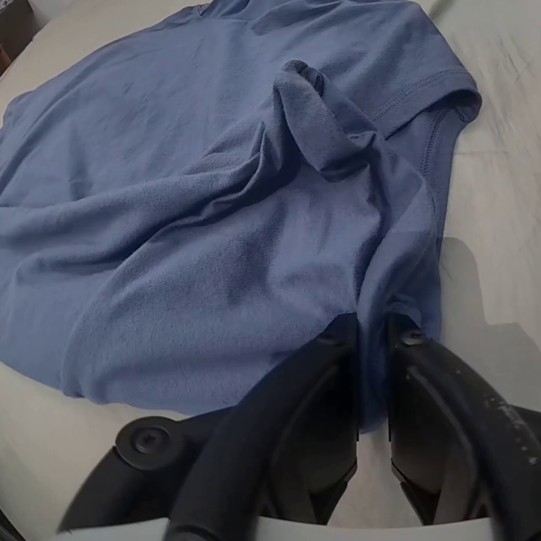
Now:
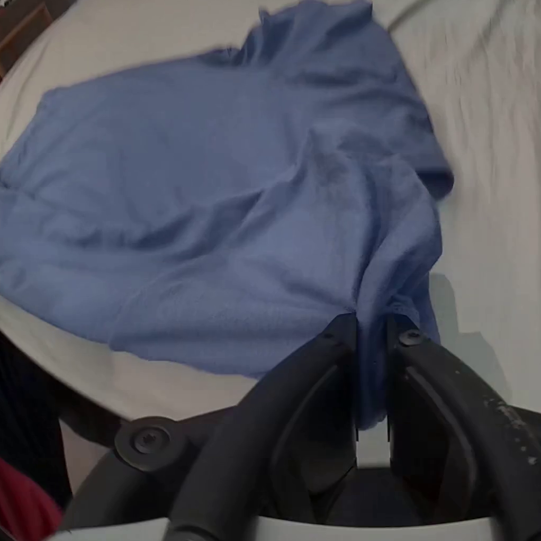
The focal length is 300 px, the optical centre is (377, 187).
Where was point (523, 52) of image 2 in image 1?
out of view
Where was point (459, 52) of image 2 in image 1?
out of view
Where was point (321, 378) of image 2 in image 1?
on the gripper
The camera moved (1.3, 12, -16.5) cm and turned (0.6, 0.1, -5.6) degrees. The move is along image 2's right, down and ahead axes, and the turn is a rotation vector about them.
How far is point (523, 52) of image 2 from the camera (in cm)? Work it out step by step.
In image 1: out of view, so can't triangulate
Depth ≈ 34.7 cm
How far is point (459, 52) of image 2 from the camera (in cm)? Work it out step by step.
In image 1: out of view, so can't triangulate
Depth ≈ 33.4 cm
